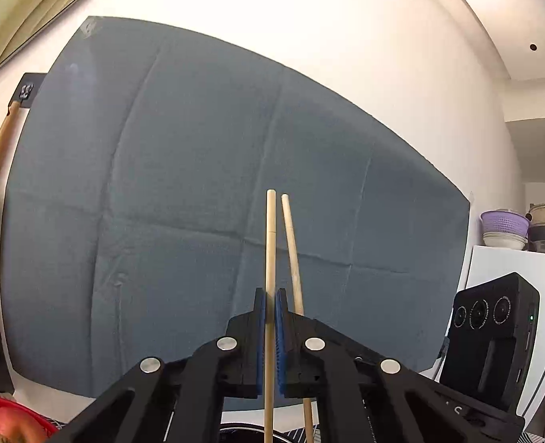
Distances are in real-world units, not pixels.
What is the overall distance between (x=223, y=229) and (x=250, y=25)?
361mm

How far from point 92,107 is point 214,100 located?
0.587ft

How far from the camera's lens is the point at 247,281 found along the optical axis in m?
0.338

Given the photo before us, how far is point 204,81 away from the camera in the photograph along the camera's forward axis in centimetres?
30.7

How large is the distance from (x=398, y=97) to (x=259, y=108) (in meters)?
0.382

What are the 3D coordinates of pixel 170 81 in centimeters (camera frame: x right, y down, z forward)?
(-14.3, -20.1, 28.6)

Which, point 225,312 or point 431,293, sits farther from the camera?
point 431,293

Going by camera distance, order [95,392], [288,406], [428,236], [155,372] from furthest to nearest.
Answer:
[428,236] → [288,406] → [95,392] → [155,372]

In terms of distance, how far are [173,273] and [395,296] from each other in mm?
458

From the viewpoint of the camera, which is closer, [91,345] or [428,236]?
[91,345]

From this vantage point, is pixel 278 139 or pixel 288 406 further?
pixel 288 406

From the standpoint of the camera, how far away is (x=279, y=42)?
0.354m

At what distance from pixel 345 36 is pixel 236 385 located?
0.614m

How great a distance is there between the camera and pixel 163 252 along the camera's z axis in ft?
0.955

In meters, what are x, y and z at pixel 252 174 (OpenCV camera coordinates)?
(-0.027, -0.067, 0.342)

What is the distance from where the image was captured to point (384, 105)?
1.519ft

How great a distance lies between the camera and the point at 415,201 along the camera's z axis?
508mm

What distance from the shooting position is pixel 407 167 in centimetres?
49.2

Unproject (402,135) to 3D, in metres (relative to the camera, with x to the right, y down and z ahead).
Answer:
(0.302, -0.202, 0.488)

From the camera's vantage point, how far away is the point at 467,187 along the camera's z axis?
26.55 inches

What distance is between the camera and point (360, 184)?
1.402 feet

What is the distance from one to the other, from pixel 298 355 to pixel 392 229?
0.467 meters

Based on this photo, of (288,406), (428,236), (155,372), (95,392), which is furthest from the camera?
(428,236)
